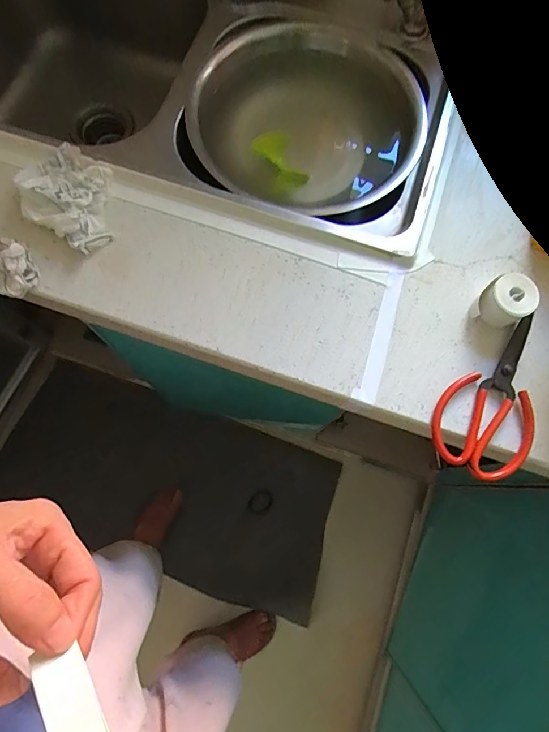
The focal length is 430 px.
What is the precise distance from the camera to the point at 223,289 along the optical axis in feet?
1.57

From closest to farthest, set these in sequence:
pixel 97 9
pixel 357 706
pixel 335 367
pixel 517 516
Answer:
1. pixel 335 367
2. pixel 97 9
3. pixel 357 706
4. pixel 517 516

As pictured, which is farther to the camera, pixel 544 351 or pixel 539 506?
pixel 539 506

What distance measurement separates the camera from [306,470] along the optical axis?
3.861ft

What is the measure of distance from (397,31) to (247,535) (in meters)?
1.10

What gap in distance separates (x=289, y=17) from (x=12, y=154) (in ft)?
1.43

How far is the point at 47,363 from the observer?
3.929 ft

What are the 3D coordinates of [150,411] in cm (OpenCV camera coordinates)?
(-36.2, 13.3, 125.0)

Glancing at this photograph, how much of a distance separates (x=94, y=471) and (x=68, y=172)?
0.93m

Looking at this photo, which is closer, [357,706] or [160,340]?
[160,340]

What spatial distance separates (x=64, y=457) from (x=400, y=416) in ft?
3.50

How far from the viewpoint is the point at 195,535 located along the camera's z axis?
1.17 m

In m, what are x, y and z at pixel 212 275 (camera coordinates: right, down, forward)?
(-0.070, -0.101, 0.482)

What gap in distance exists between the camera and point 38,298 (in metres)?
0.47

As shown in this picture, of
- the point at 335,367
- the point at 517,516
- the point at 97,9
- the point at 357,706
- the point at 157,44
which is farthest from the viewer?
the point at 517,516

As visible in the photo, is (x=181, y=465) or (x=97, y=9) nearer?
(x=97, y=9)

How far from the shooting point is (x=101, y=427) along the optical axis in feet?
4.03

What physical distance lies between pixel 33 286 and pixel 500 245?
0.53m

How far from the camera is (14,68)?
795 mm

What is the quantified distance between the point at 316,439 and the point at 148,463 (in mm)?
488

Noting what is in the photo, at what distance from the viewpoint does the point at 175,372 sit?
1.25 m

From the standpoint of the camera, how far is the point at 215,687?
547 mm

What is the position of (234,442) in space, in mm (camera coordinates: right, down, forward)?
(-117, 220, 1243)
